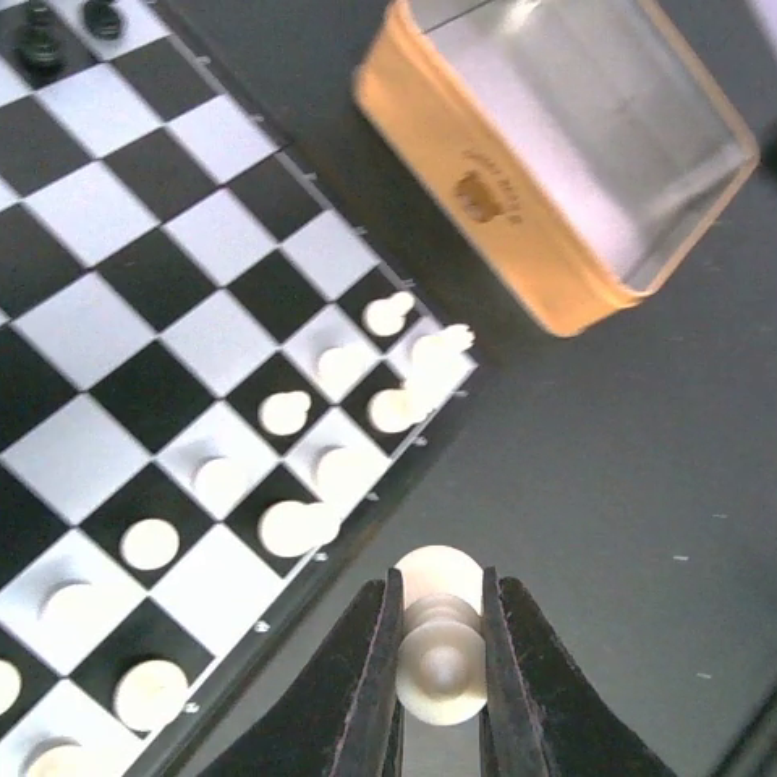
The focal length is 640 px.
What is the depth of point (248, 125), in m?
0.269
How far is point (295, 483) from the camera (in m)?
0.237
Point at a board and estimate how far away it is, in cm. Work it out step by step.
Location: (138, 267)
Opposite edges: (199, 57), (199, 717)
Size in the image = 717 - 57 = 660 px
Physical size: about 25.5 cm
Distance from the camera = focal length * physical size / size in the image = 640 * 25.5 / 660 = 24.7 cm
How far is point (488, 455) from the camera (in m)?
0.302
